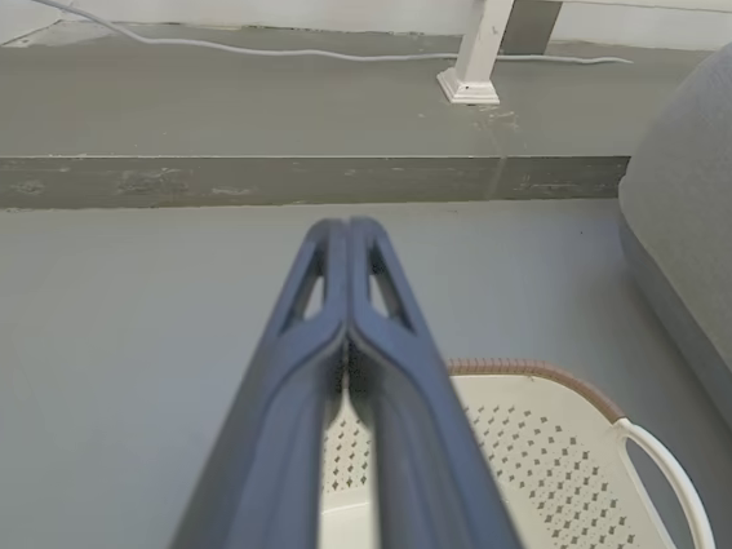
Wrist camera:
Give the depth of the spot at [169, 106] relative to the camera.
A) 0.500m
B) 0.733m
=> B
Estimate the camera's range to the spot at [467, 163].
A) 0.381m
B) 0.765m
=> B
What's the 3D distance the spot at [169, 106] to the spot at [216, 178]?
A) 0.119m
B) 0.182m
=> A
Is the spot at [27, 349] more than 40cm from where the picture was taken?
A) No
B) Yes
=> B
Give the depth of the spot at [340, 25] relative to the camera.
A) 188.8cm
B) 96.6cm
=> B
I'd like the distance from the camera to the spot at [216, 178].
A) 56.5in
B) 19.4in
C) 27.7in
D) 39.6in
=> C
